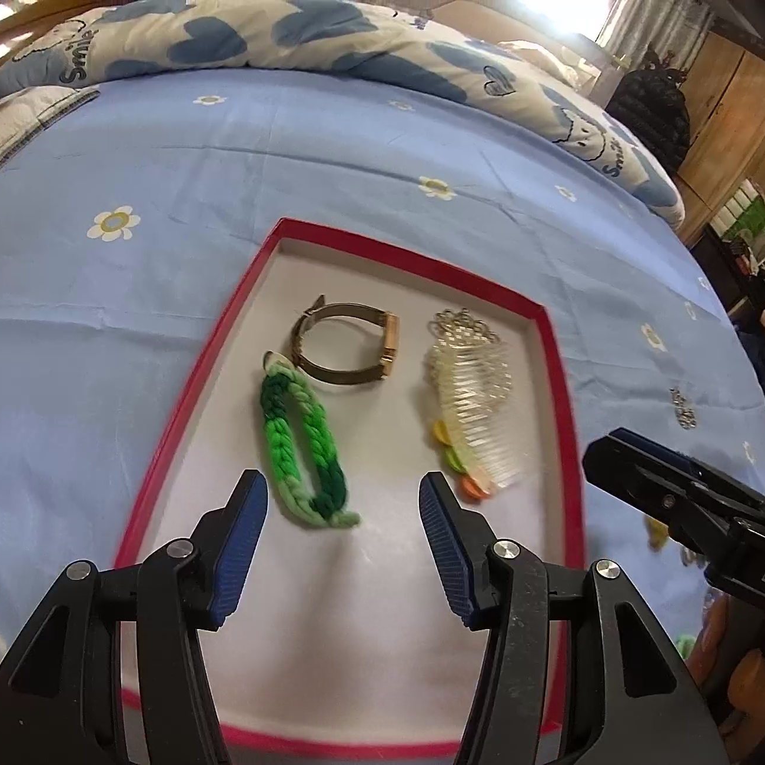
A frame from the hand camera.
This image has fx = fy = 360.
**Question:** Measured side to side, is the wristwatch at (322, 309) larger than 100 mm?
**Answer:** Nope.

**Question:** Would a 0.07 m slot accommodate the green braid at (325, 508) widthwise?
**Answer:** Yep.

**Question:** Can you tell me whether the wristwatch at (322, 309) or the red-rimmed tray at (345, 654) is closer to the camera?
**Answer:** The red-rimmed tray.

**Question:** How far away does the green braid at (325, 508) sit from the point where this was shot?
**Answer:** 15.5 cm.

